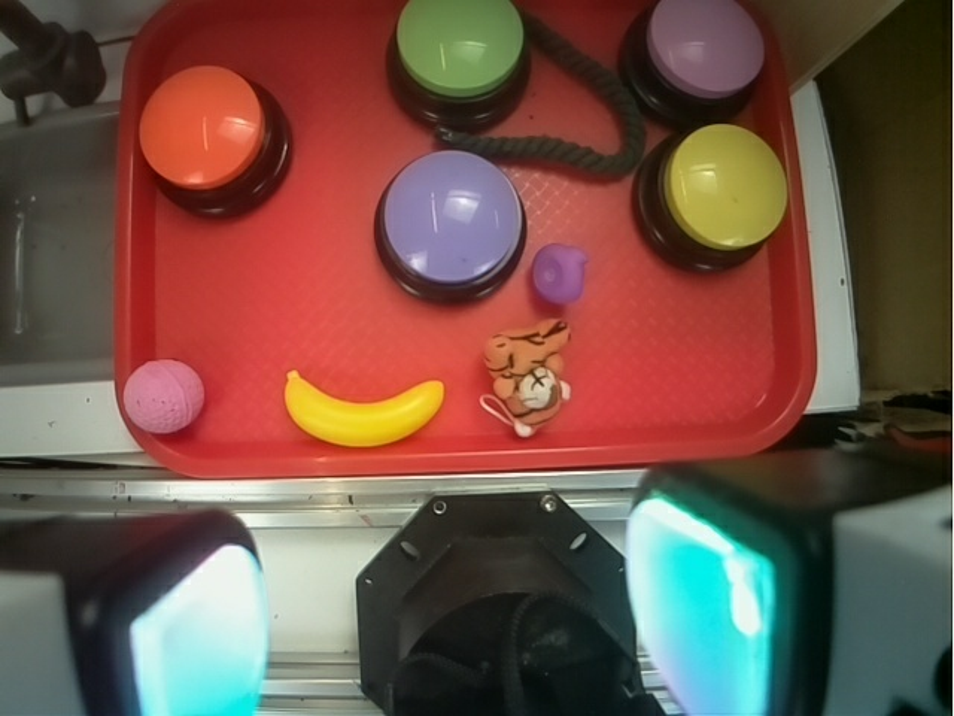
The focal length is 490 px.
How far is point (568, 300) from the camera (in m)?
0.292
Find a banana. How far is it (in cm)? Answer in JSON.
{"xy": [365, 413], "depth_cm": 27.7}
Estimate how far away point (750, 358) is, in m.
0.308
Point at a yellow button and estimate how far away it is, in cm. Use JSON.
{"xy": [726, 185], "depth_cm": 27.5}
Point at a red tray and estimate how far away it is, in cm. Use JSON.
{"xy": [300, 319], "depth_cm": 29.9}
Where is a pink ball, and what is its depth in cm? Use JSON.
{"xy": [161, 394], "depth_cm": 26.6}
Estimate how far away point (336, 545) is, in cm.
28.9
